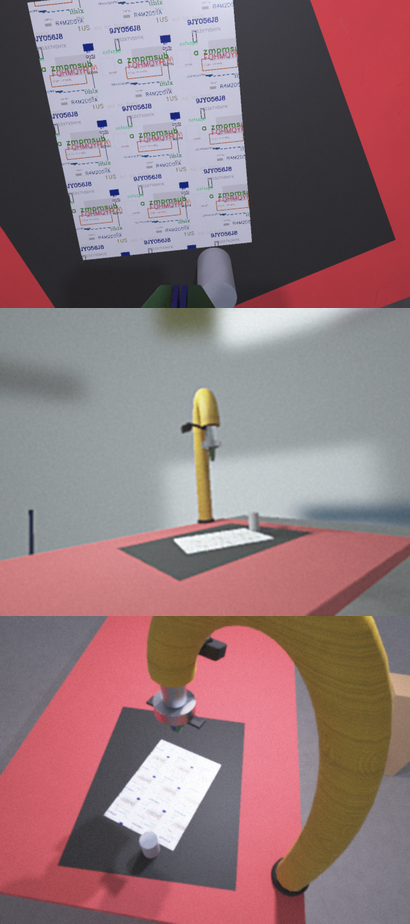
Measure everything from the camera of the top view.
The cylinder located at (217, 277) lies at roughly 386 mm from the camera.
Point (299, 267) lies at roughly 457 mm from the camera.
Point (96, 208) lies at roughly 429 mm from the camera.
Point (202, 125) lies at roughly 407 mm from the camera.
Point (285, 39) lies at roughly 386 mm from the camera.
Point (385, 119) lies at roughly 411 mm from the camera.
